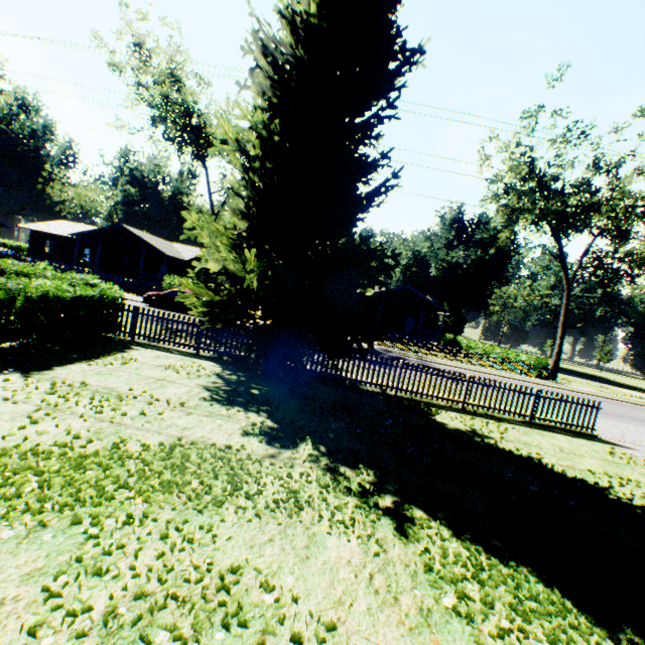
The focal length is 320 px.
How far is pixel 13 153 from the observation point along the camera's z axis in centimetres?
7519

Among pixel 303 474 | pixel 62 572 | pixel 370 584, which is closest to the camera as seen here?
pixel 62 572

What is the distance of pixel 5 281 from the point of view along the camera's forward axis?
25.7ft

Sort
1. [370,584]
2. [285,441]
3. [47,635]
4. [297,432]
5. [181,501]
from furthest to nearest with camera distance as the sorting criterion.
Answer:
[297,432] → [285,441] → [181,501] → [370,584] → [47,635]

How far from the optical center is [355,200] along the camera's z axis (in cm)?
896

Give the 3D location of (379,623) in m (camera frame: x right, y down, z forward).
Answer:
(0.53, 2.81, 3.02)

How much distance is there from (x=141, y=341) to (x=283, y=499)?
1010 cm

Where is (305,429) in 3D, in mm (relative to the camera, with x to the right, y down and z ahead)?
(-367, 2366, 7109)

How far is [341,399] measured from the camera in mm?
9945

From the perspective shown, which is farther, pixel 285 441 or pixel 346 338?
pixel 346 338

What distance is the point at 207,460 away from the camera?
200 inches

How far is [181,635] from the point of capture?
2.54 metres

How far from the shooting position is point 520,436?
988 cm

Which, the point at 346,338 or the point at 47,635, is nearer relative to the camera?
the point at 47,635

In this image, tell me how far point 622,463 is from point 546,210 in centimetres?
2295

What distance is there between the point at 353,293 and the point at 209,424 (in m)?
5.45

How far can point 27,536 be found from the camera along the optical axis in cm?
317

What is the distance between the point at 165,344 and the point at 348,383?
23.0 ft

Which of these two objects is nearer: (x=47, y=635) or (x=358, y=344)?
(x=47, y=635)

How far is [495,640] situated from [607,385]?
45576 mm

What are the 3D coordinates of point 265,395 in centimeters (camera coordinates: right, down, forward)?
(-157, 201, 887)

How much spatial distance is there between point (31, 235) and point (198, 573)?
5367 centimetres

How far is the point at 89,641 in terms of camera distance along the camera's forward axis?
241cm
